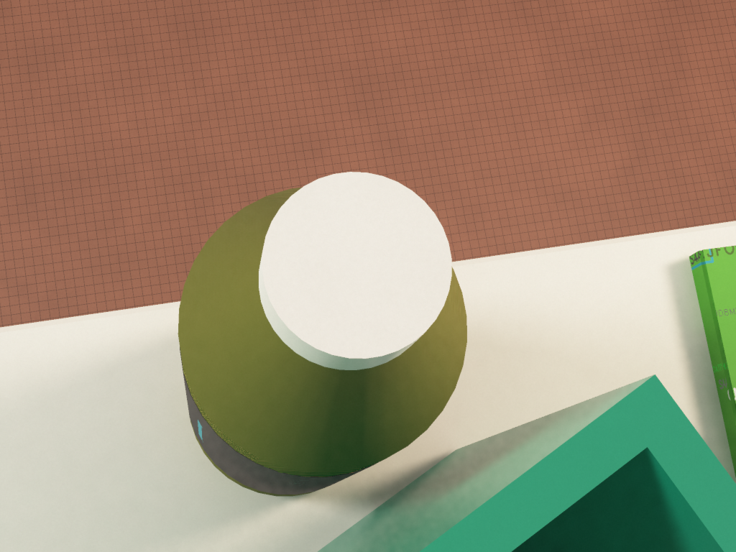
Prompt: Is the bottle seen at (332, 321) nearer than 81 mm to the camera or not? Answer yes or no.
Response: No

Prompt: Could you tell me how far apart the bottle seen at (332, 321) and the spot at (458, 362) really are? Use a full sentence.
Response: The direct distance between the bottle seen at (332, 321) and the spot at (458, 362) works out to 60 mm.

Prompt: Between the spot at (356, 25) and the spot at (696, 516), what's the distance? Use a full sentence.
Response: The estimated distance from the spot at (696, 516) to the spot at (356, 25) is 1009 mm.

